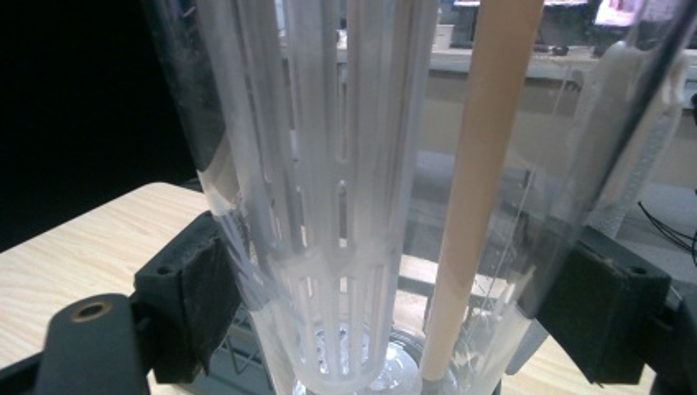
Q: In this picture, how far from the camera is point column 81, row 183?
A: It's about 0.871 meters away.
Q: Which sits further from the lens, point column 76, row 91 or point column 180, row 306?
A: Point column 76, row 91 is the farther one.
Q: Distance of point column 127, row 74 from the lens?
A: Looks like 0.912 meters.
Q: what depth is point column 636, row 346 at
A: Somewhere near 0.067 meters.
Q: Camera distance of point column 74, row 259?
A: Point column 74, row 259 sits about 0.425 meters away.
